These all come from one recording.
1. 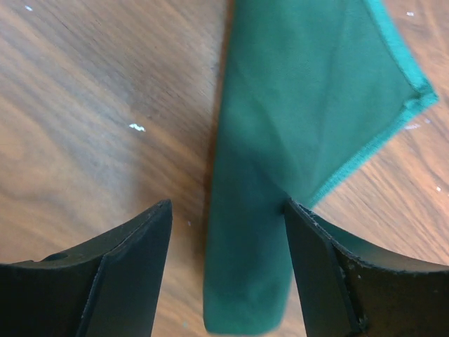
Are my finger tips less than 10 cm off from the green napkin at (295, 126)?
yes
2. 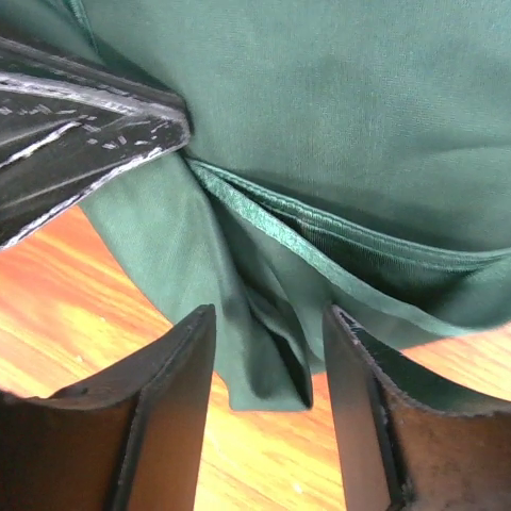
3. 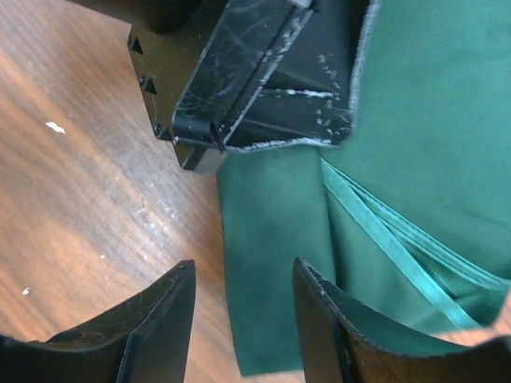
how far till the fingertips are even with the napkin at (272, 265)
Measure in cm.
1.9 cm
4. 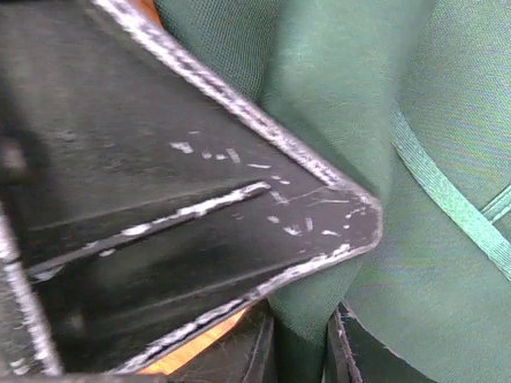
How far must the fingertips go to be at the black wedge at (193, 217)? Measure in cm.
7.0 cm
